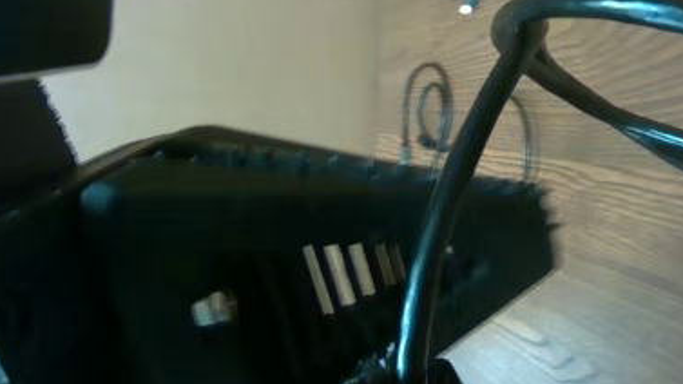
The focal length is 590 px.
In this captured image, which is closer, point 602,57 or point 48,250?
point 48,250

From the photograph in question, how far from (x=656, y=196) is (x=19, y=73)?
39.4cm

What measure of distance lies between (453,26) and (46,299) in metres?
0.645

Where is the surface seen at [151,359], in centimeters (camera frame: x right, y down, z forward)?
(-3.0, 2.7, 10.0)

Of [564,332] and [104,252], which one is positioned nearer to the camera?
[104,252]

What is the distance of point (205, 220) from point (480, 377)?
0.588m

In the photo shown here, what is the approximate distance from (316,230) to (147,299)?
2.8 cm

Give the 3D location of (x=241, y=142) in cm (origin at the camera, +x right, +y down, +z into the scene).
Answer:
(-2.0, -1.1, 12.7)

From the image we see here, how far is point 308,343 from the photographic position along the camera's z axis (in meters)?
0.109

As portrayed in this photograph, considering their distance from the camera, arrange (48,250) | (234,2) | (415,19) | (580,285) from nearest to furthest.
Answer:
(48,250) → (580,285) → (415,19) → (234,2)

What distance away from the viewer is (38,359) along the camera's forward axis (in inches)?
3.31

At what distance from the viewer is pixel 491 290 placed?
11.0cm

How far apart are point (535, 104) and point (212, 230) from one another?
47.4cm

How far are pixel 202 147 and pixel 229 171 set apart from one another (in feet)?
0.062

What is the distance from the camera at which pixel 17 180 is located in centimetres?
12.1

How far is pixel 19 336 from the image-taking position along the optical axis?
0.266 feet

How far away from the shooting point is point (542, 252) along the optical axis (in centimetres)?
11.1

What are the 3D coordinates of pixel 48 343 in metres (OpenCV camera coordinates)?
(-0.039, 0.020, 0.086)

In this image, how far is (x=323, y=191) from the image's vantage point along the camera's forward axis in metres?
0.102

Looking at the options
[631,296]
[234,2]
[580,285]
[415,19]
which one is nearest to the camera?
[631,296]

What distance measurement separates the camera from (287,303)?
106 millimetres

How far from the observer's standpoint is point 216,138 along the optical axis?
13.0 cm

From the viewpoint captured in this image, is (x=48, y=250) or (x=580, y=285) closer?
(x=48, y=250)
